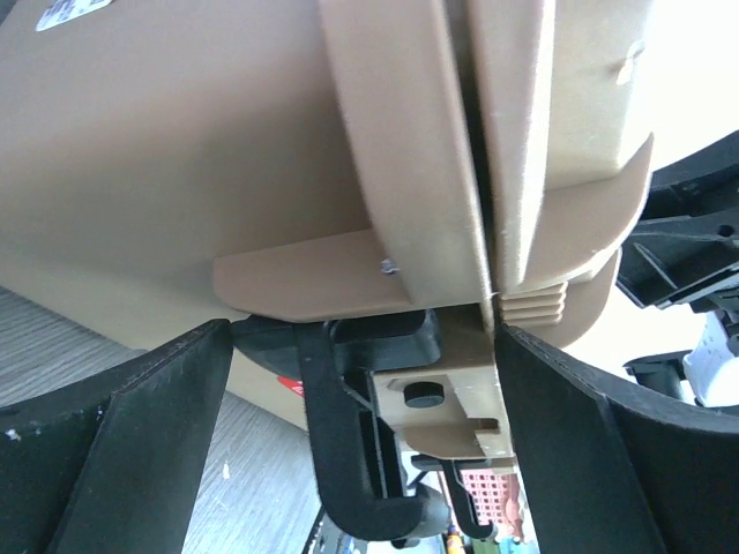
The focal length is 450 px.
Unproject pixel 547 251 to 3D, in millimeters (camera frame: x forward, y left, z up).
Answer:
(98, -39, 6)

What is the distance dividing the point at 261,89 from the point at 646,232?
0.23 metres

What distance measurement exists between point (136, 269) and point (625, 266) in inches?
10.27

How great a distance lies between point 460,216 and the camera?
0.08 metres

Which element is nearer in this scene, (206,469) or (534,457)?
(534,457)

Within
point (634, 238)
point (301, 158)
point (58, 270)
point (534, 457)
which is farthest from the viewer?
point (634, 238)

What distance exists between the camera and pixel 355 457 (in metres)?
0.11

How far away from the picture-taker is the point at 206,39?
95mm

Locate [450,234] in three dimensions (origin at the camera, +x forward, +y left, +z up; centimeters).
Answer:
(8.5, -1.5, 0.8)

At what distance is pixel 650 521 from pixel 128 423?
92mm

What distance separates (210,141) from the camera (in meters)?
0.09

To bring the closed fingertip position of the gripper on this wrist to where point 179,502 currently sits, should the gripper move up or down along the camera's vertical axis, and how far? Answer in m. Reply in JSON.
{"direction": "down", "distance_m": 0.037}

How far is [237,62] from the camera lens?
0.09 metres

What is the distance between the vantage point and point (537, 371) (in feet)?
0.37

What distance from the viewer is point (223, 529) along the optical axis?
0.27 m

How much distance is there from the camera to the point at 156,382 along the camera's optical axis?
0.10 meters

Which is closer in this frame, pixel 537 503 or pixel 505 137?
pixel 505 137

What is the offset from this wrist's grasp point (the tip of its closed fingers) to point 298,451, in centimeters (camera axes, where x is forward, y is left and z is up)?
(22.6, 5.7, -12.7)

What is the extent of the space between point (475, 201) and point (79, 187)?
0.302 feet

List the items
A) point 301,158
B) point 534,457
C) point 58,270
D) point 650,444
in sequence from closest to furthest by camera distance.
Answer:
point 650,444, point 301,158, point 534,457, point 58,270

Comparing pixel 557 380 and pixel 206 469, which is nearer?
pixel 557 380

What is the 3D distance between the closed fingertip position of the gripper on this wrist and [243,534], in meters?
0.21

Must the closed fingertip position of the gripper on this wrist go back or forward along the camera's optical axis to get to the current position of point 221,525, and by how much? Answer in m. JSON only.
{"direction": "forward", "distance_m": 0.114}

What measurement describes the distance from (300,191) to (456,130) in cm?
4.3

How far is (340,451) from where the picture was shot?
0.11 m

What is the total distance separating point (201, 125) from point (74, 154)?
3.4 centimetres

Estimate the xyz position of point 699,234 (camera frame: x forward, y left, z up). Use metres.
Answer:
(0.242, -0.178, 0.024)
